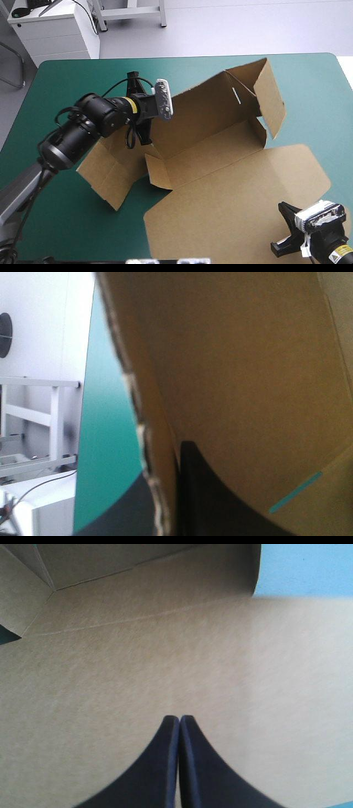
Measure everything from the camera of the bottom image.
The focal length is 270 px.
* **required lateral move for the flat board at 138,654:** Left
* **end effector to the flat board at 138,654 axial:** 21.1 cm
